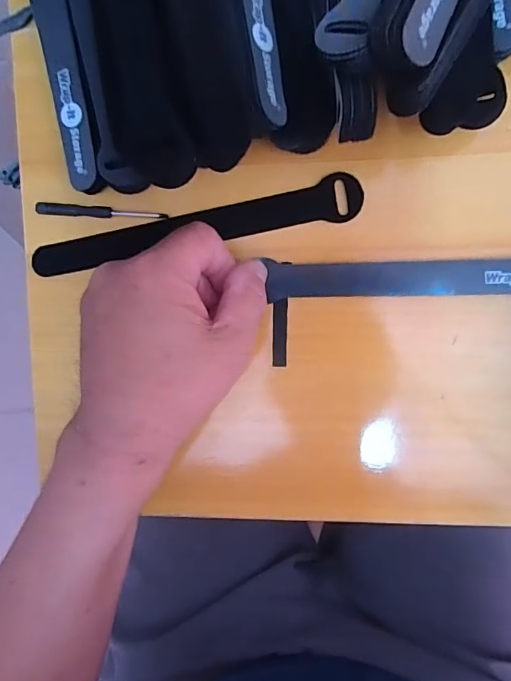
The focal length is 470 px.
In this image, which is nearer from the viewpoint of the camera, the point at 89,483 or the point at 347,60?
the point at 347,60

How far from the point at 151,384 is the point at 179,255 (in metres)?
0.062

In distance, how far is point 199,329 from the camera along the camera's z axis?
0.712ft

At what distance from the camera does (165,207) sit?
0.275m

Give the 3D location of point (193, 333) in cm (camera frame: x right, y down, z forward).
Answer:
(-2.8, -0.3, 21.5)

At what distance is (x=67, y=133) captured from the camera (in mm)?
264

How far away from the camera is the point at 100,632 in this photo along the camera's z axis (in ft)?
0.833

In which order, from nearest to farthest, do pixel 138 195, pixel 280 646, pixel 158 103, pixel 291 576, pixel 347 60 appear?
pixel 347 60, pixel 158 103, pixel 138 195, pixel 280 646, pixel 291 576

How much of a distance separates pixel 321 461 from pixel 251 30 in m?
0.536

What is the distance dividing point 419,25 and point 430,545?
1.228 ft

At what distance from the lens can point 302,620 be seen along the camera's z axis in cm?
38.8

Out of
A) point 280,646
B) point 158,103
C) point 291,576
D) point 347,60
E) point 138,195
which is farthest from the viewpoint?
point 291,576

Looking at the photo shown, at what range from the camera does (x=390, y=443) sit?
2.027ft

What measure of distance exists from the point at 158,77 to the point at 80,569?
0.233 m

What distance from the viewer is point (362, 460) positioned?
0.631 m

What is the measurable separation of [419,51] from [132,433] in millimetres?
198

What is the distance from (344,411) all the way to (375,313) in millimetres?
139

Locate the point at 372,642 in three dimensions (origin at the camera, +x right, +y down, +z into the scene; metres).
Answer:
(0.092, 0.236, 0.367)

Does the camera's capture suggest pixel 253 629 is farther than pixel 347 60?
Yes

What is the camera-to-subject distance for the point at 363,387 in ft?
2.039

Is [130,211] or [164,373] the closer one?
[164,373]

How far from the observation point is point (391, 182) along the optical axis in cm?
26.2

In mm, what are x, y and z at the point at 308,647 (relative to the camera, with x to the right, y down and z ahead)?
(42, 244, 373)
